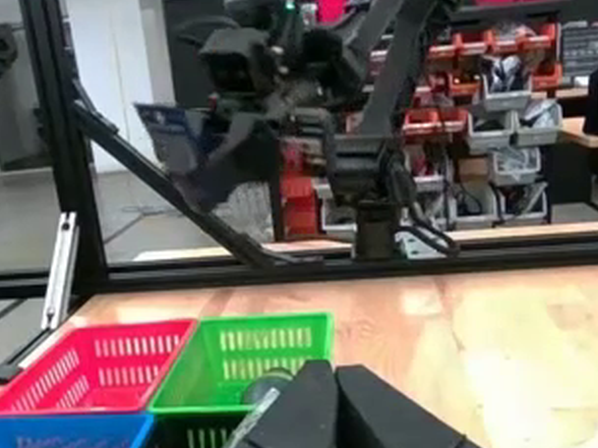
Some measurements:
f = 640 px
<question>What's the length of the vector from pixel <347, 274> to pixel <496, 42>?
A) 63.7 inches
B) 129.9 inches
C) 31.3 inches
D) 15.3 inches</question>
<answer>A) 63.7 inches</answer>
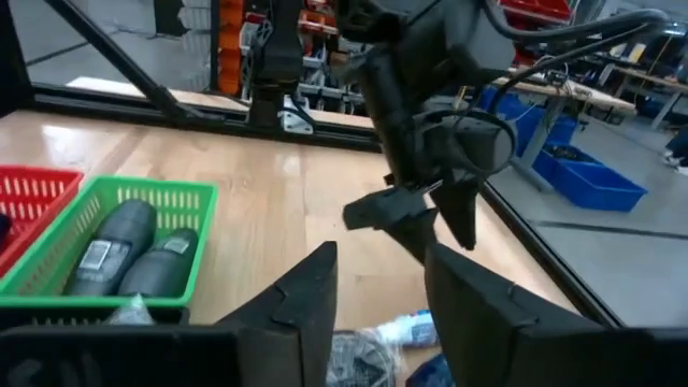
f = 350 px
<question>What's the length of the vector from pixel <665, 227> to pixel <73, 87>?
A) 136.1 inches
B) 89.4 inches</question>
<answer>A) 136.1 inches</answer>
